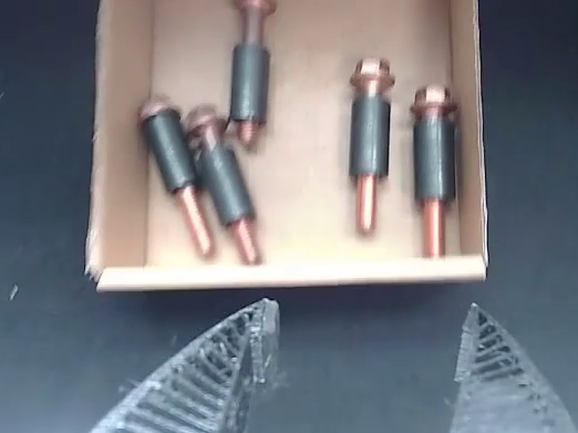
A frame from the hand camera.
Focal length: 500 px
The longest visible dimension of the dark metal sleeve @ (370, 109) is 3.6 cm.
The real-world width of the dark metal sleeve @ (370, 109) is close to 1.8 cm.
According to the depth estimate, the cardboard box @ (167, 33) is 26.2 cm from the camera.
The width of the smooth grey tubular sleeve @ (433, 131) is 1.8 cm.
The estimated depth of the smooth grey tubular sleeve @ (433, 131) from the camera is 23.1 cm.
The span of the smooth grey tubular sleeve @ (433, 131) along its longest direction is 3.8 cm.
